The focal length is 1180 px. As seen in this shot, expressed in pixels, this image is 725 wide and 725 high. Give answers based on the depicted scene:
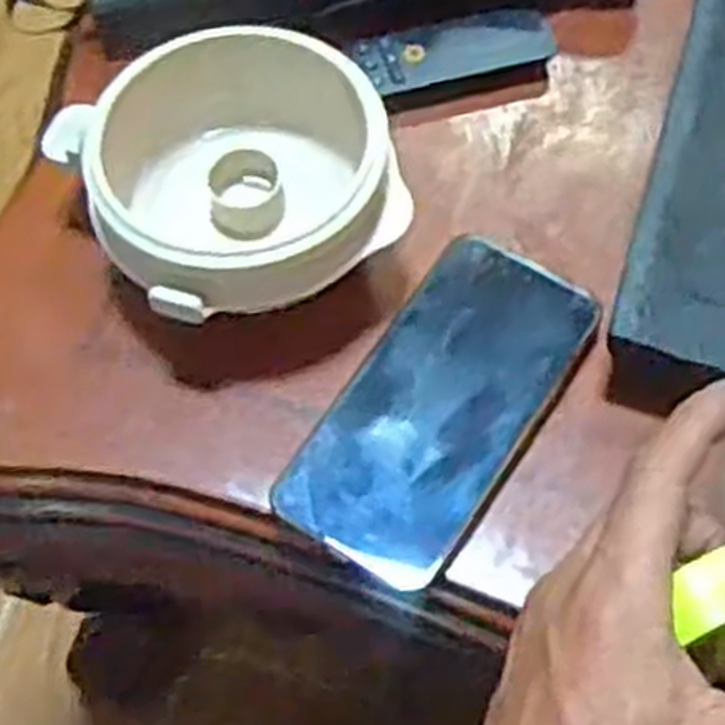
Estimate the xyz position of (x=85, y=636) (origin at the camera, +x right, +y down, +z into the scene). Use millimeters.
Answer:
(-207, 206, 893)

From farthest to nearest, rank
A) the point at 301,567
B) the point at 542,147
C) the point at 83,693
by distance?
the point at 83,693 → the point at 542,147 → the point at 301,567

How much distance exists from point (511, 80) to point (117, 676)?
546 millimetres

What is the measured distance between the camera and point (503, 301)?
508 mm

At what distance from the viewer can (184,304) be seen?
1.516ft

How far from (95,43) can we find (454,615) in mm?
327

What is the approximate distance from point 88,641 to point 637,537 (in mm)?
654

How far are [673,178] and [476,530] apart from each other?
173mm

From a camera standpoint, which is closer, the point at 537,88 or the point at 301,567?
the point at 301,567

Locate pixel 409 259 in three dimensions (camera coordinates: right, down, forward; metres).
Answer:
(0.022, -0.046, 0.528)

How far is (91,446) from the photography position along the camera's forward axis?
48.3cm

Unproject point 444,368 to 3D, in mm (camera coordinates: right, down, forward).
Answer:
(35, 3, 493)

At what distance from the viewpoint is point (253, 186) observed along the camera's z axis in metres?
0.52

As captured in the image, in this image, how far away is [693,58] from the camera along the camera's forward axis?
21.32 inches

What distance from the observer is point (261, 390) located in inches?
20.31

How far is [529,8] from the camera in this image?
586 mm

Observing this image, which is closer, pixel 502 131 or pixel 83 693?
pixel 502 131

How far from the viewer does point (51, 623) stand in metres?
0.91

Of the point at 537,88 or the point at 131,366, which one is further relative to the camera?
the point at 537,88

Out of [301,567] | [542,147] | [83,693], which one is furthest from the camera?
[83,693]

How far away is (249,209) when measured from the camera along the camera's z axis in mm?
503

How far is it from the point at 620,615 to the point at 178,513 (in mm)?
232

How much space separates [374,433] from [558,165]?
0.17 m
